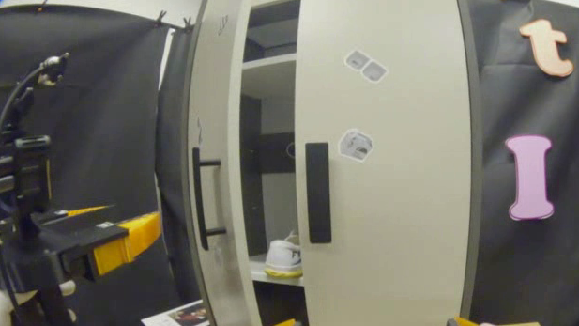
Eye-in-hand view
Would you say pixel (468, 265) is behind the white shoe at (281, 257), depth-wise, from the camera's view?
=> nope
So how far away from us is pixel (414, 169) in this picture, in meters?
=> ~0.388 m
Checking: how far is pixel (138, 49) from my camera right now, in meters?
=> ~1.092 m
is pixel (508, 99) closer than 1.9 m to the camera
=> yep
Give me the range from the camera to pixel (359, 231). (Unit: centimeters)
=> ~40.3 cm
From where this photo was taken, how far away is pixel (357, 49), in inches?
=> ~15.8 in
